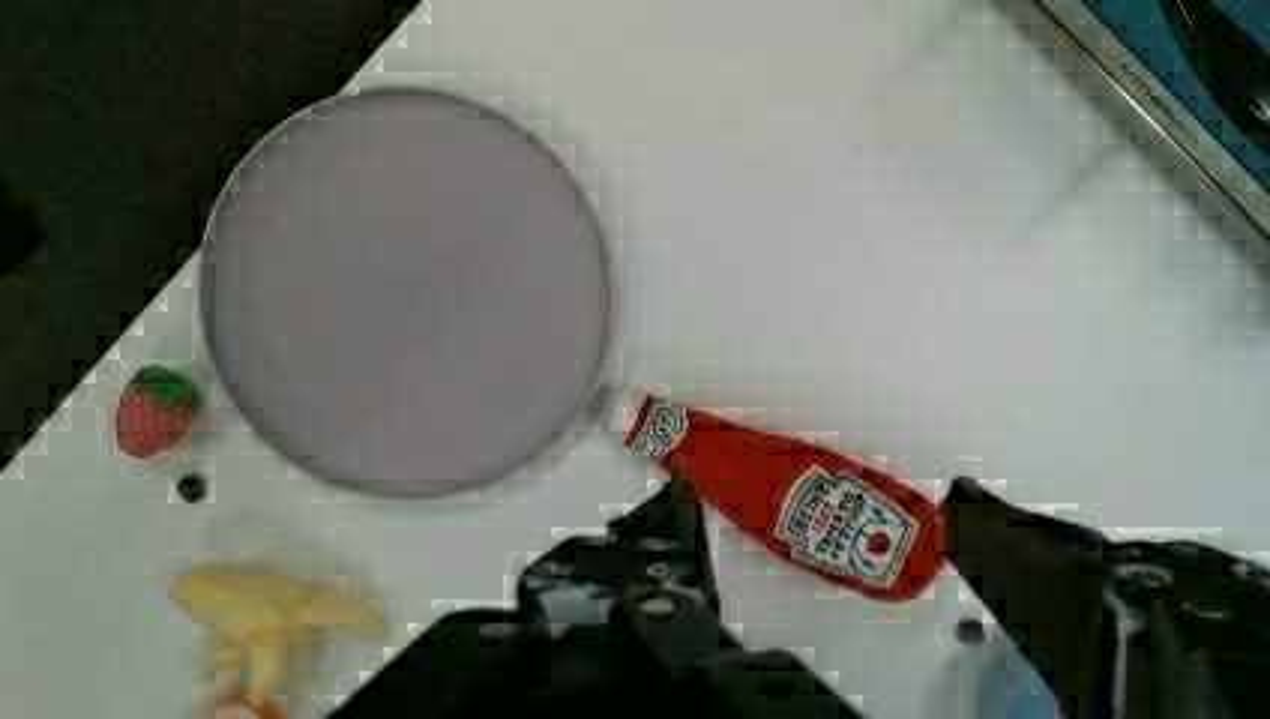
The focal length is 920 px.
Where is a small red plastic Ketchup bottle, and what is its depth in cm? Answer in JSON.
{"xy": [834, 516], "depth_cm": 52.6}
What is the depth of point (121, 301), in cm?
127.4
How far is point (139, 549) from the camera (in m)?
0.565
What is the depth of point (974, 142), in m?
0.583
